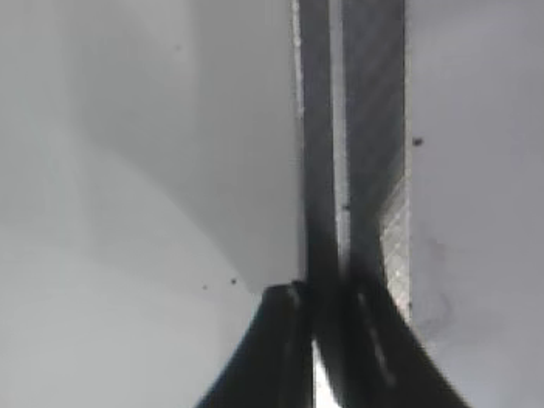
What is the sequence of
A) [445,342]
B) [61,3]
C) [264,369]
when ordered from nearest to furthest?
[264,369], [61,3], [445,342]

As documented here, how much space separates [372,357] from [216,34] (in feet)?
0.17

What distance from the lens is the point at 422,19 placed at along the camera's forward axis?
11.2cm

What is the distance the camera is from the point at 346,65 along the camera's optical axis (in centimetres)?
11.3

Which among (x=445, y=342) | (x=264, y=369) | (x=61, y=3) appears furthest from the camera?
(x=445, y=342)

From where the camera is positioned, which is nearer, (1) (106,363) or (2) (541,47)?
(2) (541,47)

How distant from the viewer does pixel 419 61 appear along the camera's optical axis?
0.376 feet

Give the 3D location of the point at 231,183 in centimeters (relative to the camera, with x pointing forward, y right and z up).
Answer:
(12.4, -0.7, 0.3)

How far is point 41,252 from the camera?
12.9cm

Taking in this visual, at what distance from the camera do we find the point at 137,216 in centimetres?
12.6

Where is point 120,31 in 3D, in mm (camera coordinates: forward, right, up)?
(115, -23, 26)

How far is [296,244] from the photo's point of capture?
0.421ft

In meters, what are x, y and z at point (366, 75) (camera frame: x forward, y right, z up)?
(0.113, 0.014, 0.019)

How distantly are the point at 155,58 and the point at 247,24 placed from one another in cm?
1.5

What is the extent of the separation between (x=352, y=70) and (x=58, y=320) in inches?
2.59

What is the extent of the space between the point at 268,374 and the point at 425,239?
47mm

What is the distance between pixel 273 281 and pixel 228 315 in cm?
1.0

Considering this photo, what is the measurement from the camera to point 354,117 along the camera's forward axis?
0.12 metres

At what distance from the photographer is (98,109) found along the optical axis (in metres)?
0.12

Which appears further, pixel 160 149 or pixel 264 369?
pixel 160 149

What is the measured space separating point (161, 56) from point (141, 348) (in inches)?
2.02

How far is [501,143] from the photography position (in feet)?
0.39

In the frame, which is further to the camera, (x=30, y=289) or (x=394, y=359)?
(x=30, y=289)
